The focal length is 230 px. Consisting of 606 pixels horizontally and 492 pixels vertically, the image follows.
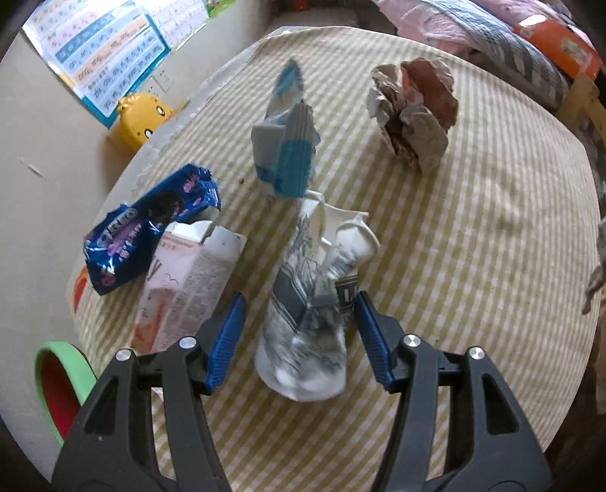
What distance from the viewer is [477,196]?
13.0 centimetres

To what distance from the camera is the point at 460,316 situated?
109 mm

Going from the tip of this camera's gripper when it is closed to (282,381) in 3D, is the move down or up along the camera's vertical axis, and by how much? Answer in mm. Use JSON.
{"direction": "down", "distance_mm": 30}

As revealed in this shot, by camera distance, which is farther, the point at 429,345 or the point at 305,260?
the point at 305,260

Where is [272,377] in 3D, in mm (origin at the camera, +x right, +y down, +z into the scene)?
(-13, 65, 94)

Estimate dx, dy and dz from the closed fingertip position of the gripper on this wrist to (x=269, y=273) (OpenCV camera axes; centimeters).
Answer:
(-1.9, -1.3, 0.8)

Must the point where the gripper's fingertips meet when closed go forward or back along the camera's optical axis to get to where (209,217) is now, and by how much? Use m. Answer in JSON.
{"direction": "forward", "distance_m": 0.025}

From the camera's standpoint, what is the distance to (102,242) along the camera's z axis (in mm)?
121

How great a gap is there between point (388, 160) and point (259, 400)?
17.8 centimetres

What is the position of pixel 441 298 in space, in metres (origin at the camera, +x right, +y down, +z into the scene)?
(0.081, 0.035, 0.115)

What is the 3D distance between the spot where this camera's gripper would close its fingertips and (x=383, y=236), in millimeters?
61

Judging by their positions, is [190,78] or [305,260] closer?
[305,260]

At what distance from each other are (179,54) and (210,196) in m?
0.848

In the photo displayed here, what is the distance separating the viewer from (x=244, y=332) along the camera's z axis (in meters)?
0.129

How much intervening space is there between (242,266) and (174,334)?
2.36 inches

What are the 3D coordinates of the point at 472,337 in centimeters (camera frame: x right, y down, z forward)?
(10.2, 6.0, 10.2)

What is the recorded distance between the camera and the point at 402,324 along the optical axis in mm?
115

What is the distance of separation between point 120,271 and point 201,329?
0.096 metres

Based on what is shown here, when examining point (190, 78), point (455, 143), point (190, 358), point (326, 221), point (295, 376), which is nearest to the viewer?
point (190, 358)

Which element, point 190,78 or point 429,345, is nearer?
point 429,345

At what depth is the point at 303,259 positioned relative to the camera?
4.08 inches

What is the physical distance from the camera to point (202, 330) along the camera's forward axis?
8.5cm

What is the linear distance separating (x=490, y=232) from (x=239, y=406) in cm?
19.8

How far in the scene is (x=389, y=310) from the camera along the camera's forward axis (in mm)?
119

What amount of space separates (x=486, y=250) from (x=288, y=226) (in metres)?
0.134

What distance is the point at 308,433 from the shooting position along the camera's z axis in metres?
0.101

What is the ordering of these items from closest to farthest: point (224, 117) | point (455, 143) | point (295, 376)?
point (295, 376), point (455, 143), point (224, 117)
